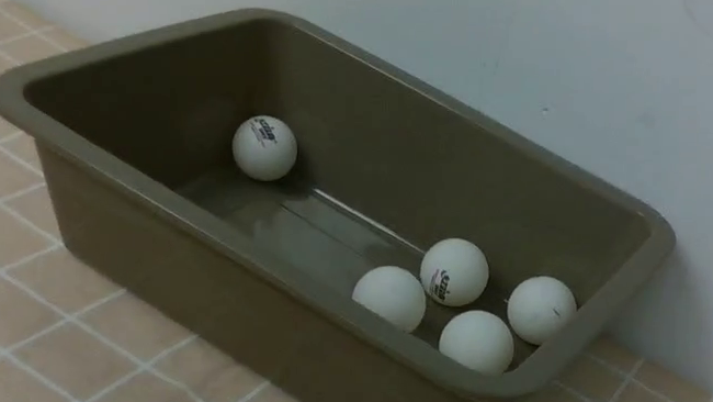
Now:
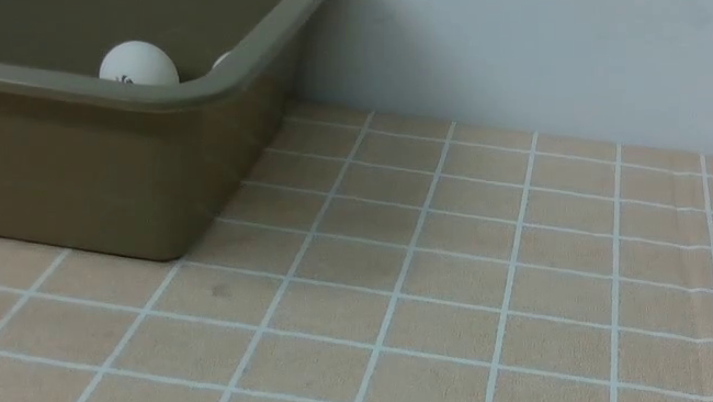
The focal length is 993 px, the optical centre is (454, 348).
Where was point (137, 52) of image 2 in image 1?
[461, 252]
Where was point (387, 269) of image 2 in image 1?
out of view
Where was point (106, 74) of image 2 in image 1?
[427, 267]
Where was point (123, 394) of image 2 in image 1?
out of view
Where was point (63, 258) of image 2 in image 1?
out of view
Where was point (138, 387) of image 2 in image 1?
out of view
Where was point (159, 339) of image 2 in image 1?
out of view
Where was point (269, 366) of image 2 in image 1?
out of view
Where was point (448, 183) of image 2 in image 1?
out of view
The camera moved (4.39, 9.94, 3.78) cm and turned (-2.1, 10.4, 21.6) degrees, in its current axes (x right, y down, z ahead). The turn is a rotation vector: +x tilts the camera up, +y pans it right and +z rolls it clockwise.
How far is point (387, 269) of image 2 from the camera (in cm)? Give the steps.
Match in image 1: out of view, so can't triangulate
Depth by eye ≈ 44.6 cm
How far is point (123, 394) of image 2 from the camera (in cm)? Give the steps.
Match in image 1: out of view, so can't triangulate
Depth by eye ≈ 36.2 cm
